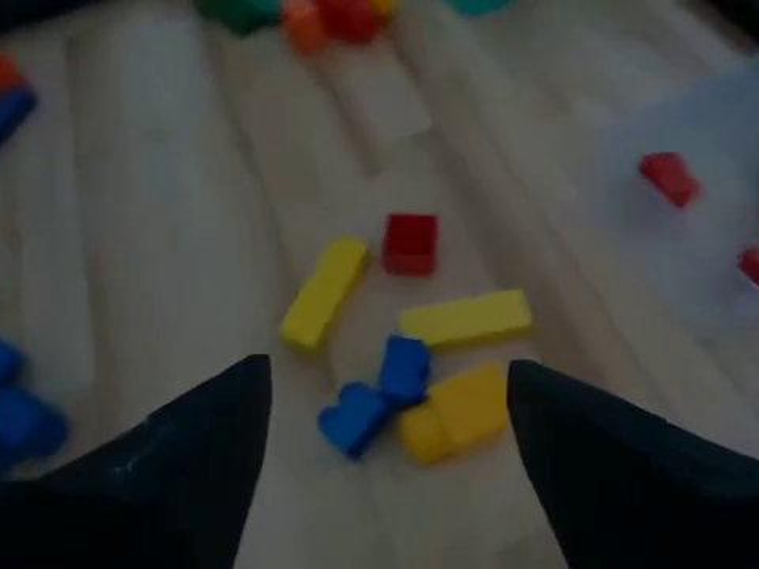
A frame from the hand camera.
Would lining up on the small blue block at x=16, y=419 mean heading right?
Answer: No
Measured only along the gripper's pointing direction, how far away from the fingertips is the small blue block at x=16, y=419? I need it in cm. A rough figure will do. Answer in a sentence.
Answer: To be level with the small blue block at x=16, y=419, the gripper must still advance 14 cm.
